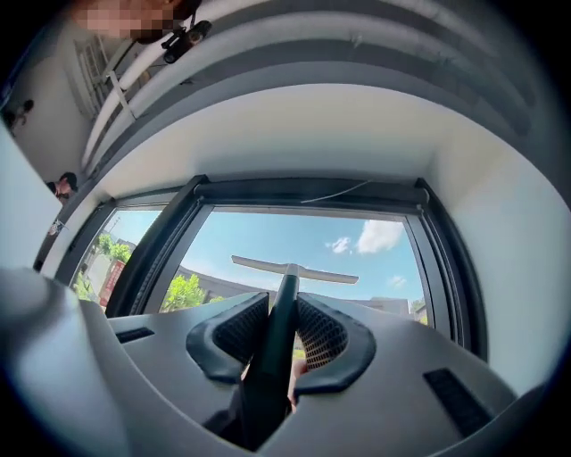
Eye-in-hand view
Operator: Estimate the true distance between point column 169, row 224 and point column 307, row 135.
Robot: 54.3 cm
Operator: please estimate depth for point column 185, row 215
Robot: 42.7 cm
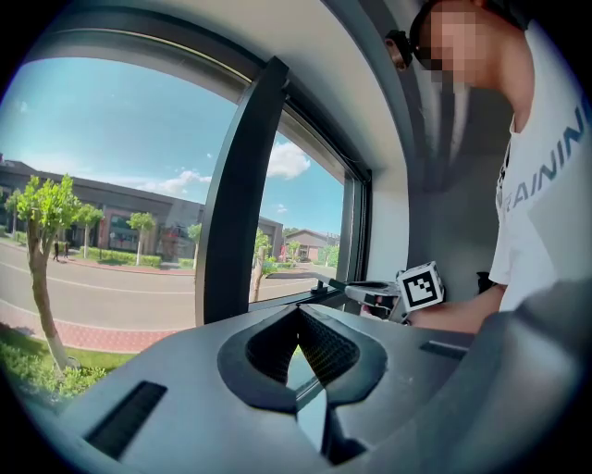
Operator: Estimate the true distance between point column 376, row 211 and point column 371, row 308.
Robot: 82.0 cm
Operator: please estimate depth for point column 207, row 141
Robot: 30.4 cm
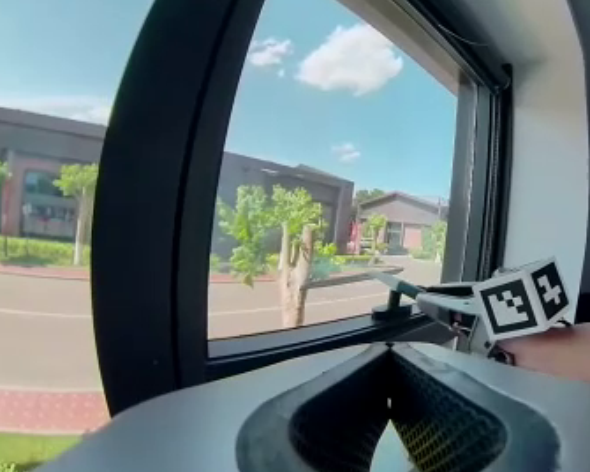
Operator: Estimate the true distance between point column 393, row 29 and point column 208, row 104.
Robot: 51.7 cm
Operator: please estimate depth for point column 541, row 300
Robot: 18.1 cm
